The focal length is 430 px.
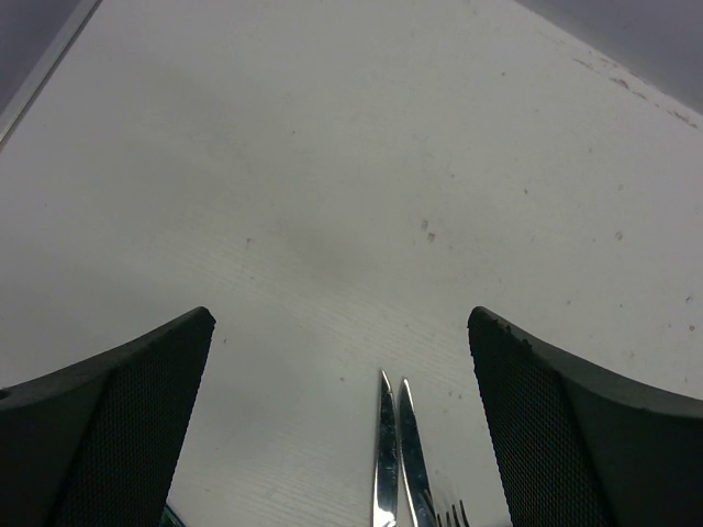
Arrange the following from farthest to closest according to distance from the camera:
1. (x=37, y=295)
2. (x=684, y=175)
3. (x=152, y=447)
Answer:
(x=684, y=175) > (x=37, y=295) > (x=152, y=447)

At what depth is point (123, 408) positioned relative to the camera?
0.318 feet

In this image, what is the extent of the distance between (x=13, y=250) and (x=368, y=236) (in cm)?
24.7

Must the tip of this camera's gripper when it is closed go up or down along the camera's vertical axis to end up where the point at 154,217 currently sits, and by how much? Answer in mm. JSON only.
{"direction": "up", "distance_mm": 60}

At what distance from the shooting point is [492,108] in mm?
375

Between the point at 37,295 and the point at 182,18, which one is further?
the point at 182,18

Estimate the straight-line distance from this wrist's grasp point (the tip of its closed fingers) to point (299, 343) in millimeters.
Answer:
174

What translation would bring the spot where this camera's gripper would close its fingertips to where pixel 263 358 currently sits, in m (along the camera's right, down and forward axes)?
(-0.061, 0.042, 0.161)

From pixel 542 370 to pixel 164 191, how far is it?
11.66 inches

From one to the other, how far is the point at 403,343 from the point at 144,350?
244 millimetres

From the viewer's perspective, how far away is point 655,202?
39.6 centimetres

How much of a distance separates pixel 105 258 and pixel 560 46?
0.430 metres

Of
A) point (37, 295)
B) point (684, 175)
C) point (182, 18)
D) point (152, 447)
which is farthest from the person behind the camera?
point (684, 175)

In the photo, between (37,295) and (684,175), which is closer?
(37,295)

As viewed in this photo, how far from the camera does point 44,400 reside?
7.6 cm

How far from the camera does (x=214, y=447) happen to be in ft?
0.967

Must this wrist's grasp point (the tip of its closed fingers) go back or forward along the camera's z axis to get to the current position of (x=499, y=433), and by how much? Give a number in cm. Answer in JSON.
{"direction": "back", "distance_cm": 3.1}

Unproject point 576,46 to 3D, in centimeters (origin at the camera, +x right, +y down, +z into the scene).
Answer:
(20.6, -20.9, 40.2)

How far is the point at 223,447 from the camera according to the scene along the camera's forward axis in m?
0.296

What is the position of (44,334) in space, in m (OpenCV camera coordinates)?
(-0.210, 0.045, 0.283)

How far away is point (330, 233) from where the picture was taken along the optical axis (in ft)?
1.087

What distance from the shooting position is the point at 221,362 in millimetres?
303

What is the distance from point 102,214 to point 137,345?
0.234 meters

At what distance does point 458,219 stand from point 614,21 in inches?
10.19

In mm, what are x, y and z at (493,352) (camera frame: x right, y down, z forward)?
(38, 24, 121)

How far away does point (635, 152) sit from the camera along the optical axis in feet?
1.311
